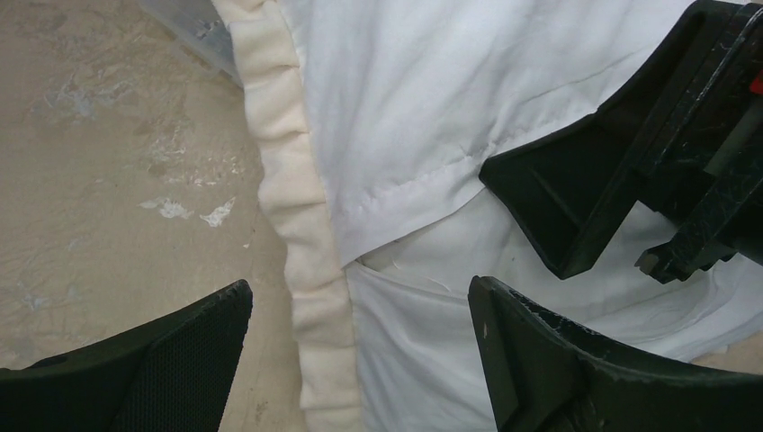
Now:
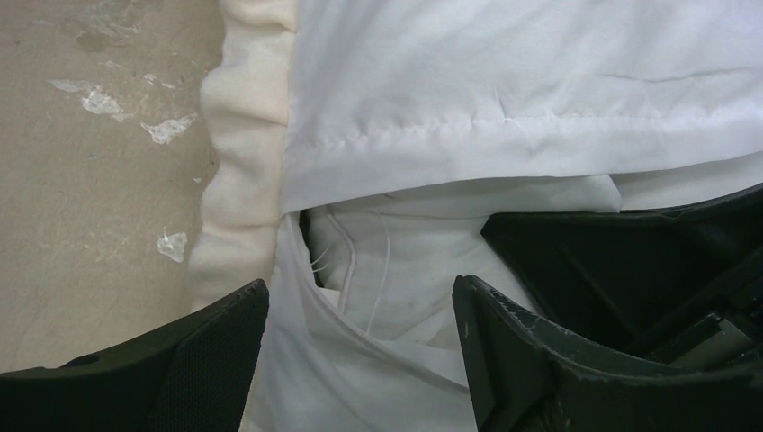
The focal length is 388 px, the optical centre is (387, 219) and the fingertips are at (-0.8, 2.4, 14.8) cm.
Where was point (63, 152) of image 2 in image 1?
[157, 250]
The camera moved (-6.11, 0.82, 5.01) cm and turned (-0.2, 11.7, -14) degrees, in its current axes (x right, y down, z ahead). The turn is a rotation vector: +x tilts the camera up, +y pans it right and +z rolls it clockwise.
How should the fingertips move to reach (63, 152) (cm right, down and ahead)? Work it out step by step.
Match in image 1: (157, 250)
Lens distortion: small
With the camera's turn undone = (157, 250) rotated by (0.2, -11.7, 14) degrees = (33, 177)
Disparity in x = 33 − 63 = -30 px
Pixels from centre = 33 − 387 = -354 px
Depth = (focal length × move right − pixels from centre × move ahead) ÷ disparity = (388 × (-6.11) − (-354) × 5.01) ÷ (-30) = (-2370.68 − (-1773.54)) ÷ (-30) = -597.14 ÷ (-30) = 19.9 cm
Right of the camera ≈ -16.9 cm
Down from the camera ≈ -3.5 cm
From the fingertips = (right, down, depth) − fingertips = (-16.9, -3.5, 19.9) − (-0.8, 2.4, 14.8) = (-16.1, -5.9, 5.1) cm
Would the fingertips close on that exact spot? no
